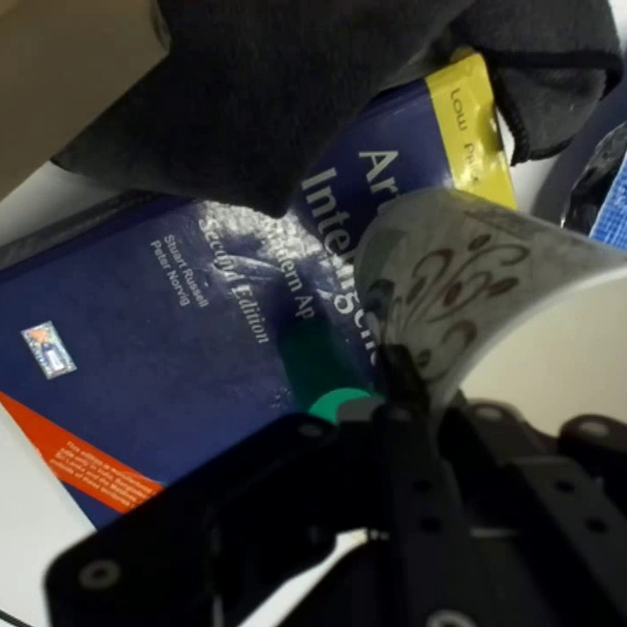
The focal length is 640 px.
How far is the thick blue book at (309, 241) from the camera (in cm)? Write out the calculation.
True size: about 23.7 cm
Edges: (7, 409), (498, 137)
Size in the image = sqrt((498 - 7)^2 + (409 - 137)^2) = 561 px
Depth = focal length * true size / size in the image = 640 * 23.7 / 561 = 27.0 cm
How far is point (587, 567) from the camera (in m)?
0.079
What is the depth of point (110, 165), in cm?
23.0
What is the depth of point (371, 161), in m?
0.258
